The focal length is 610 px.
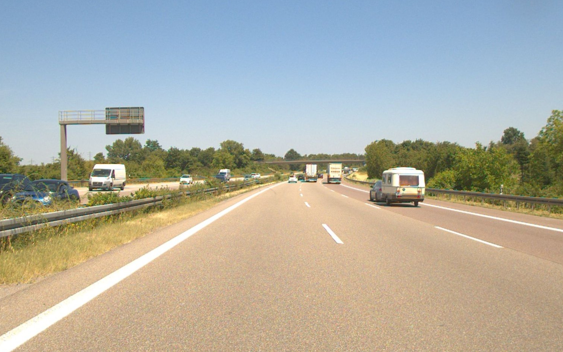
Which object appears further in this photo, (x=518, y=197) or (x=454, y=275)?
(x=518, y=197)

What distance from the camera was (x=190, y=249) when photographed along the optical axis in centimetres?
1271

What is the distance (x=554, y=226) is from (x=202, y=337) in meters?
17.8

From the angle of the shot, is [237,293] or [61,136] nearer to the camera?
[237,293]

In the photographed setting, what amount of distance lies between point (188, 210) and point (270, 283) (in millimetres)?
17052

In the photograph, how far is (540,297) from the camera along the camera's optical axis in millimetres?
7991

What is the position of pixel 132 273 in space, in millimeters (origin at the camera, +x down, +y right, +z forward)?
(1459, -2327, 9504)

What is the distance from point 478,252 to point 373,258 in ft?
8.98

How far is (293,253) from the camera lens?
12.3 meters

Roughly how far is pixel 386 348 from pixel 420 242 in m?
9.68

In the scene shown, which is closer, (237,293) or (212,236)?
(237,293)

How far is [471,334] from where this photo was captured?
6.00m

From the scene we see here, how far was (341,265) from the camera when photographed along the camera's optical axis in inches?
418

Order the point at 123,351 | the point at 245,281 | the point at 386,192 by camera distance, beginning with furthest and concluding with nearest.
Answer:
the point at 386,192
the point at 245,281
the point at 123,351

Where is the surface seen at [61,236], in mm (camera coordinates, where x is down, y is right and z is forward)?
(1137, -4352, 12033)

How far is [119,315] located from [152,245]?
6.70m

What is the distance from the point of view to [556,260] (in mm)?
11832

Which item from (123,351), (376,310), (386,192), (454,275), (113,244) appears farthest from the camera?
(386,192)

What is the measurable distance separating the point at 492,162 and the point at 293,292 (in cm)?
5044

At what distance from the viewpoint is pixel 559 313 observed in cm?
705

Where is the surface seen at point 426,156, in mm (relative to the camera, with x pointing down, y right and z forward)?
(-2172, 17271, 71966)

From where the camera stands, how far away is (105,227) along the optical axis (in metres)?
15.7

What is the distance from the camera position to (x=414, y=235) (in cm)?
1688
